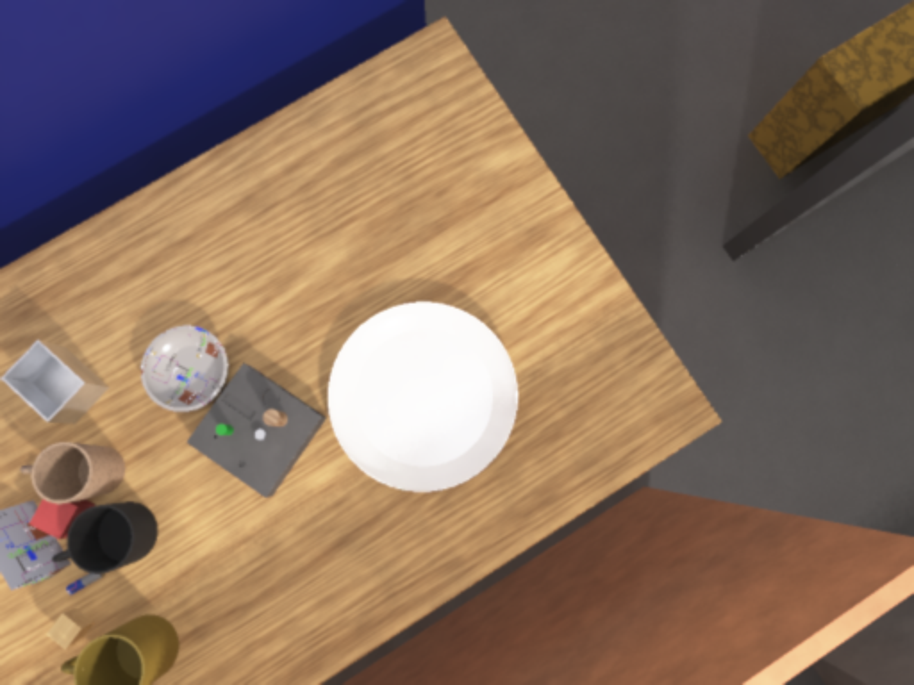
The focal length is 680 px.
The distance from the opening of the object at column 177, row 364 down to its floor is 1.0 inches.
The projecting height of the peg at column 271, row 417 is 1.9 inches.
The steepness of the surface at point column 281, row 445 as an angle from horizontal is 0 deg.
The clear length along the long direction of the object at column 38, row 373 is 3.4 inches.
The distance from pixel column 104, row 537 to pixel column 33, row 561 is 3.5 inches.
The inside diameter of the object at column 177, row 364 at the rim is 4.5 inches.
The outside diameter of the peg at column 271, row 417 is 0.9 inches.
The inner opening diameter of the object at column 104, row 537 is 3.3 inches.
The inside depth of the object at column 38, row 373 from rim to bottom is 2.6 inches.
